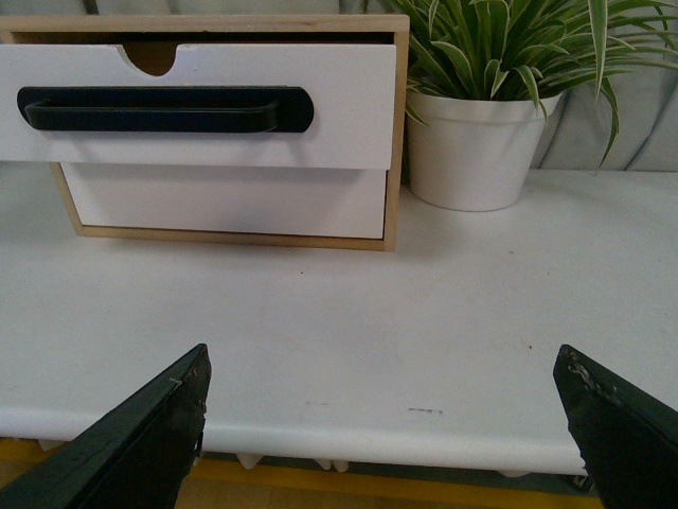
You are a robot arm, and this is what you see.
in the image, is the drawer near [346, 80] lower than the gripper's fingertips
Nope.
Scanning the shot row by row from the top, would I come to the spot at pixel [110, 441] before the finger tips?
Nope.
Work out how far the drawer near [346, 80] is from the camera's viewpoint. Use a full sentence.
The camera is separated from the drawer near [346, 80] by 0.267m.
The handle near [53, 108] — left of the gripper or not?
Yep.
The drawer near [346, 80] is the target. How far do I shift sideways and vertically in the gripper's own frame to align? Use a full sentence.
The sideways and vertical offset from the gripper's axis to the drawer near [346, 80] is 0.004m to the left and 0.035m up.
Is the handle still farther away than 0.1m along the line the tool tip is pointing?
Yep.
